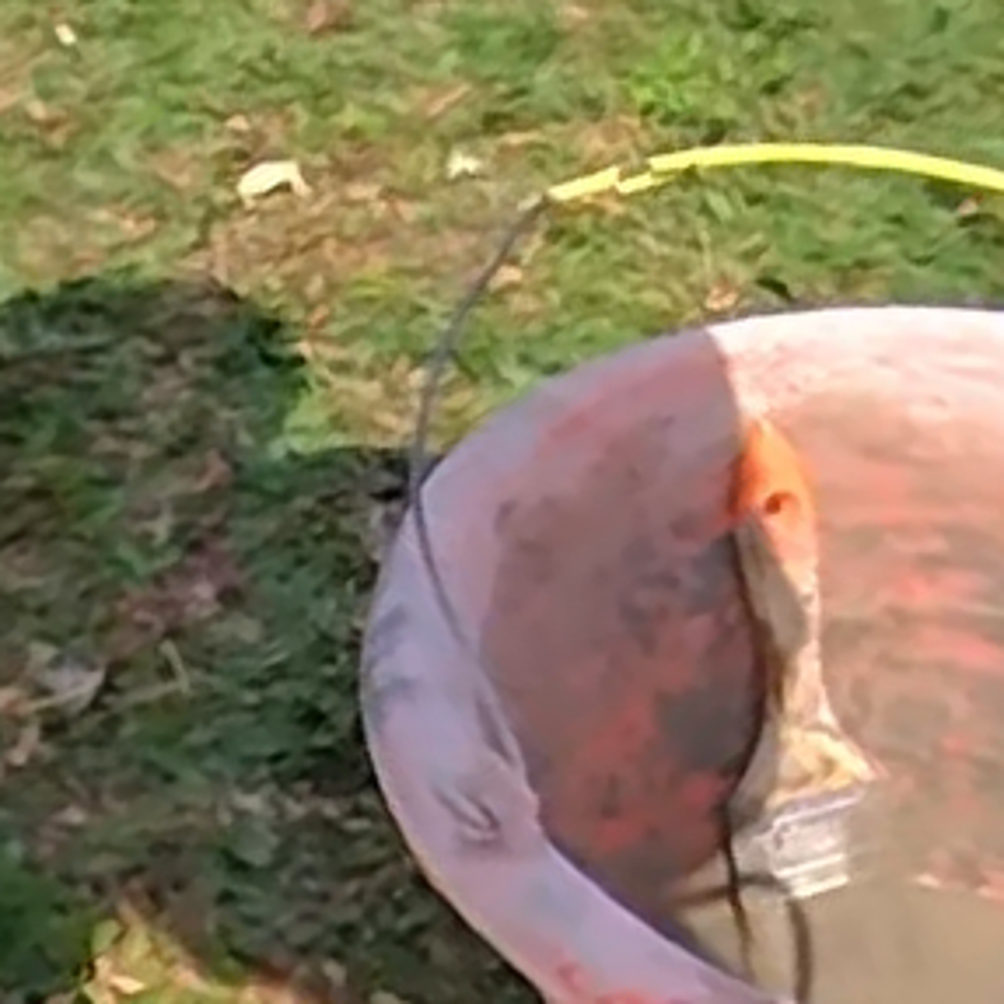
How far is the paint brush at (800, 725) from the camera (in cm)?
58.0
